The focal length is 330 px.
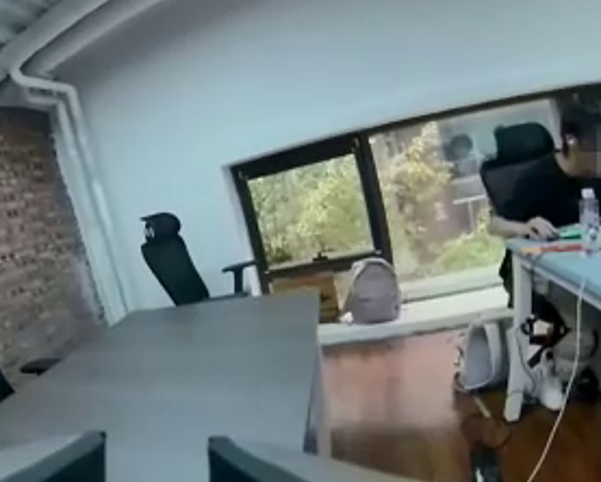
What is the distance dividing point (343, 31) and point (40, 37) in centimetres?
183.6

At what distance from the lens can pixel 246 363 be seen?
0.718 meters

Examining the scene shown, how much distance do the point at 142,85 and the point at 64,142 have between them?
0.807 m

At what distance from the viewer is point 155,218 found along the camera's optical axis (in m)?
1.665

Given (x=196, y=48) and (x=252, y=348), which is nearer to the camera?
(x=252, y=348)

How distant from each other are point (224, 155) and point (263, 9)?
1.005m

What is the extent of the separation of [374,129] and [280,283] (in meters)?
1.229

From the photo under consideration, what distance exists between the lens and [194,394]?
0.610 metres

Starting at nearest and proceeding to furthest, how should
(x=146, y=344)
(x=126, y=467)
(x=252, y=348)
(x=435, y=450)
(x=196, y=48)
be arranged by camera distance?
(x=126, y=467) → (x=252, y=348) → (x=146, y=344) → (x=435, y=450) → (x=196, y=48)

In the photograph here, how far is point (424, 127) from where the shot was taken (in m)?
2.277

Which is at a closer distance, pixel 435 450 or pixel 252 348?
pixel 252 348

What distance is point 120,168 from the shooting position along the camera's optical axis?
7.068ft

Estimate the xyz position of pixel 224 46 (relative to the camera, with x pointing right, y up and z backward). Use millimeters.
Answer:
(-412, 1302, -2020)

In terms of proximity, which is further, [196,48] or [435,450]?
[196,48]

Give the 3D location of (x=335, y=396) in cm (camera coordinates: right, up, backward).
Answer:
(22.0, -79.5, -168.9)

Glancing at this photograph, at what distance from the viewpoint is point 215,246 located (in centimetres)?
230.3

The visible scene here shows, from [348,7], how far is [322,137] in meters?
0.858

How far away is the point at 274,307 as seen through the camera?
3.499 ft

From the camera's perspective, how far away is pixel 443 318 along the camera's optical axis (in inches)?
85.49

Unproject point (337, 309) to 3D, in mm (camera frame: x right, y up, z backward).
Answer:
(266, -467, -2361)

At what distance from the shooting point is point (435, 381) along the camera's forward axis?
1689mm

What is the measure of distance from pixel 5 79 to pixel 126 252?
5.176 feet

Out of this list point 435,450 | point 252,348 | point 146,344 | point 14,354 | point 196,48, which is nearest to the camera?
point 252,348
